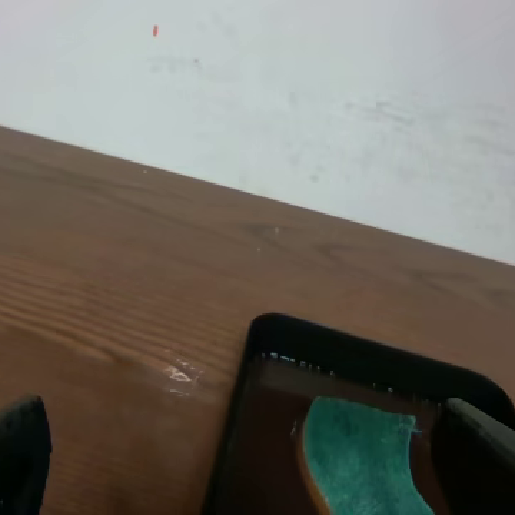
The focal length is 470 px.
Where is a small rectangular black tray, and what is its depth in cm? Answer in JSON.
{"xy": [382, 359], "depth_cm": 33.9}
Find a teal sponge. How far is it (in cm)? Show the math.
Position in the image: (361, 451)
Opposite edges: (303, 455), (408, 455)
Size in the image = 408 - 303 = 105 px
Real size ~ 6.4 cm
Depth = focal length * real size / size in the image = 470 * 6.4 / 105 = 28.6 cm
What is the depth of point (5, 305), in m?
0.343
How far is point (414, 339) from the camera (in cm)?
42.2
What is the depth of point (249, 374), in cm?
33.1
